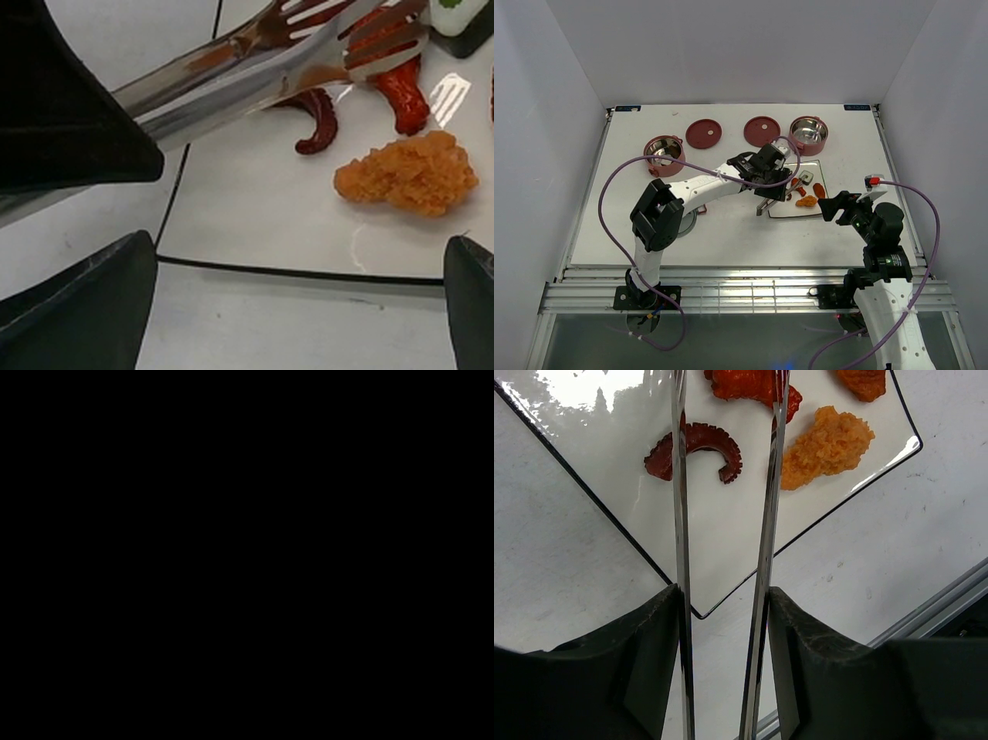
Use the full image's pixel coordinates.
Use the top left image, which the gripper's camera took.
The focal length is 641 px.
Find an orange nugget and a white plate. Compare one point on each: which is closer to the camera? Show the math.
Orange nugget: at (409, 173), depth ≈ 28.2 cm
White plate: at (276, 219), depth ≈ 33.8 cm
Depths: 28.2 < 33.8
Closer to the camera: orange nugget
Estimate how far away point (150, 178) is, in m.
0.272
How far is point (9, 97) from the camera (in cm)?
22.4
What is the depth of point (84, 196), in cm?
41.1
